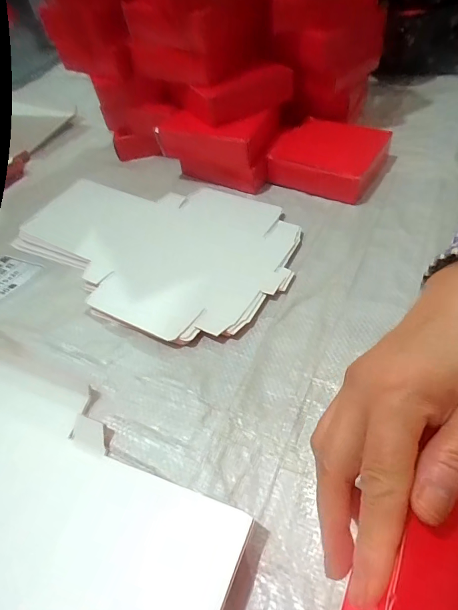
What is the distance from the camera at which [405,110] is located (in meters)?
0.643

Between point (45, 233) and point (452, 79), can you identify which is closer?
point (45, 233)

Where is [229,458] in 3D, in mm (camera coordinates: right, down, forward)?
(0, 124, 322)

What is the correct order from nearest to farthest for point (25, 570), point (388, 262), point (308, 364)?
1. point (25, 570)
2. point (308, 364)
3. point (388, 262)

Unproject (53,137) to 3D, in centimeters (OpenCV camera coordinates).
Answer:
(-30.6, -29.2, 69.5)

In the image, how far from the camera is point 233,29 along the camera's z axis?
48.4 centimetres

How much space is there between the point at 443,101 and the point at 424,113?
5.1 cm

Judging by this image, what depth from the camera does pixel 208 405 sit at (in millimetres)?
350

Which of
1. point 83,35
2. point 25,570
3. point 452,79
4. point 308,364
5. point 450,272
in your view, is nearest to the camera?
point 450,272

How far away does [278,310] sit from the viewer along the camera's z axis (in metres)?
0.418

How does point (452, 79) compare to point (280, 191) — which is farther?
point (452, 79)

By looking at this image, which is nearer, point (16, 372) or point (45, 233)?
point (16, 372)

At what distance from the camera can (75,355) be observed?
39.6 centimetres

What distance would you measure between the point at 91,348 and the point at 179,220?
0.657 feet

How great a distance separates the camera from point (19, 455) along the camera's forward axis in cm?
34.0

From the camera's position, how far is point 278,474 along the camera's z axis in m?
0.312

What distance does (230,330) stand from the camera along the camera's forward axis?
0.393 m

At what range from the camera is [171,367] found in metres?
0.380

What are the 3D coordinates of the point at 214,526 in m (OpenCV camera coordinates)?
(-0.010, 0.157, 0.281)

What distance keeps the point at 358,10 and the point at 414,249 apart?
11.25 inches

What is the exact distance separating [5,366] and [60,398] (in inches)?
2.80

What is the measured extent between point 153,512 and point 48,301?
0.870 feet

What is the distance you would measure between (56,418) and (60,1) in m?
0.483
